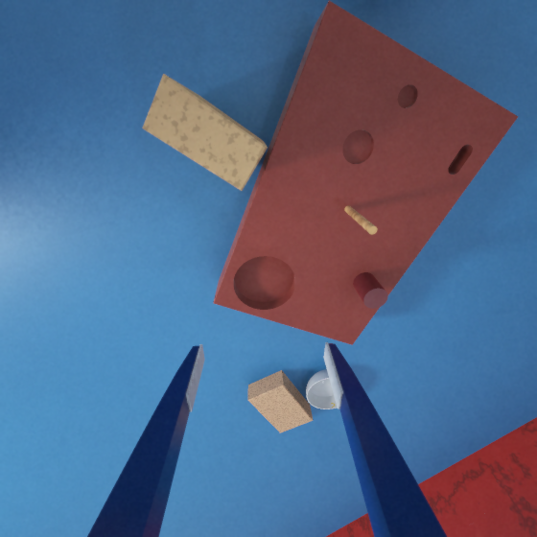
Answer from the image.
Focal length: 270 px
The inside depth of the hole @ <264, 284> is 1.0cm.
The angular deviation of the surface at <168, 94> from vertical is 90°.
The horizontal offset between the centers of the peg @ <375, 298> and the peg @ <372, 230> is 5.8cm.
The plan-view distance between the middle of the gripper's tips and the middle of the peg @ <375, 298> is 7.5cm.
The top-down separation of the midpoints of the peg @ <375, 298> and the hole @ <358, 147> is 9.2cm.
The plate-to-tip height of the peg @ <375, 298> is 2.1cm.
